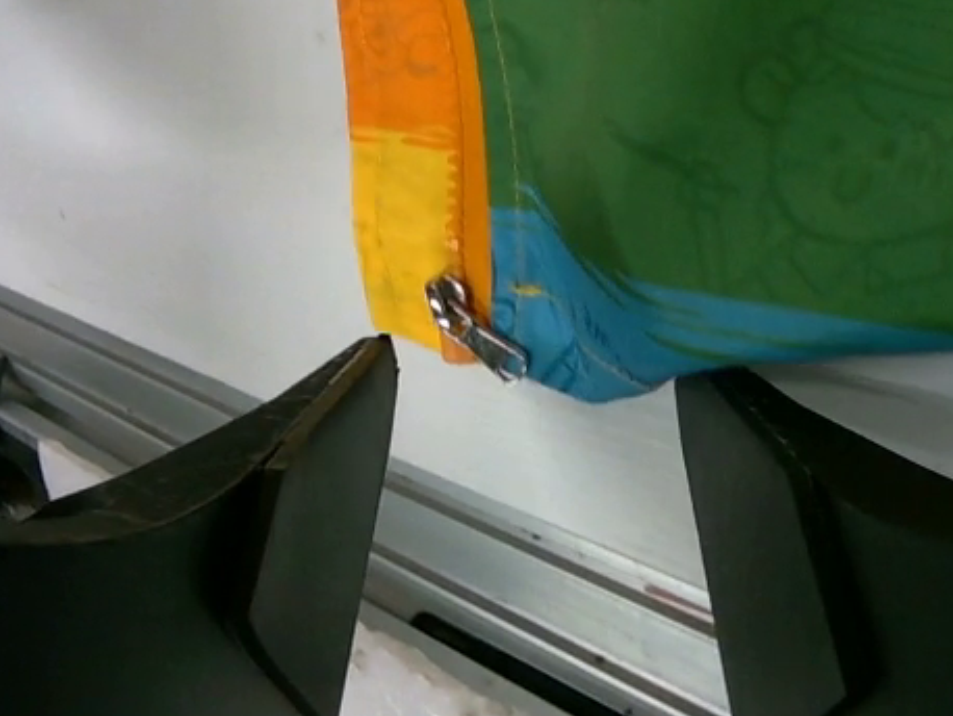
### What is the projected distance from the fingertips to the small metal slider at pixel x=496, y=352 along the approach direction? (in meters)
0.013 m

